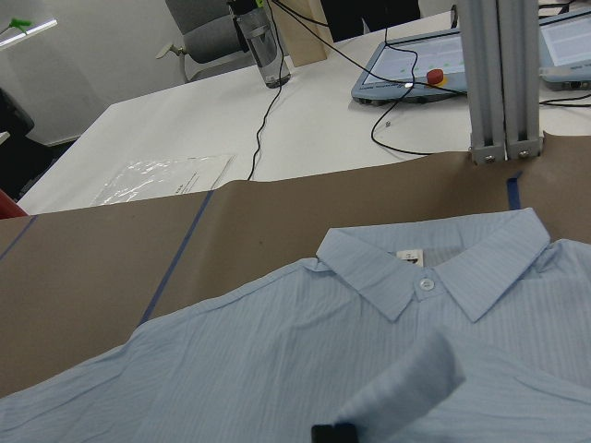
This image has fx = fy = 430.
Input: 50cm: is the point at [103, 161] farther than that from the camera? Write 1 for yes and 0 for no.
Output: 1
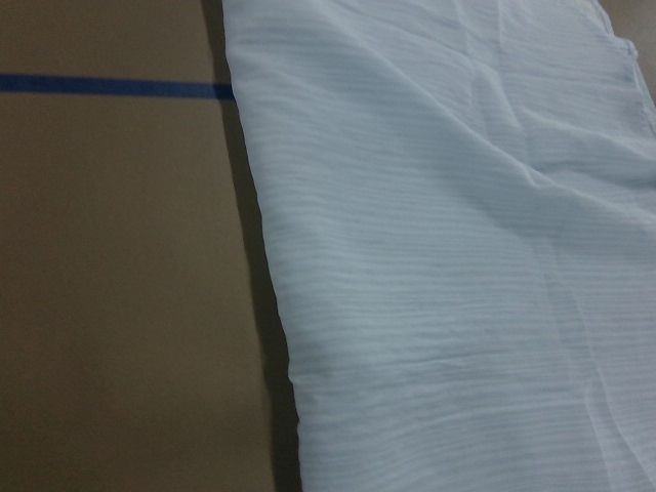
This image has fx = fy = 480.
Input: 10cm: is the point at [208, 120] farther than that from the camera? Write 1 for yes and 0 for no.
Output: 1
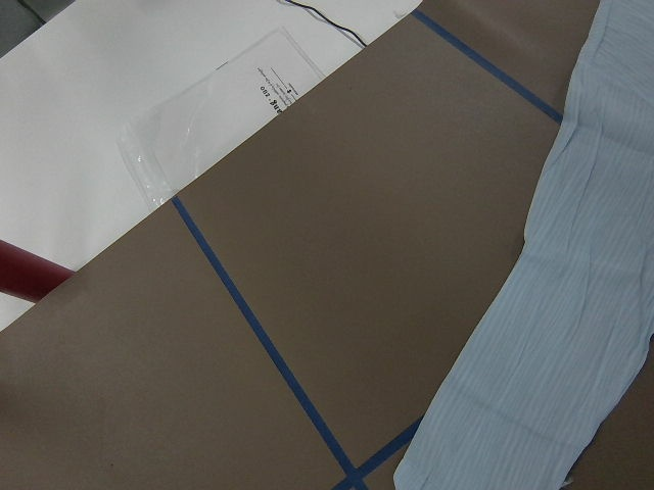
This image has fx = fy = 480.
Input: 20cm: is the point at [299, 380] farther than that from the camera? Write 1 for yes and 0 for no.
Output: 1
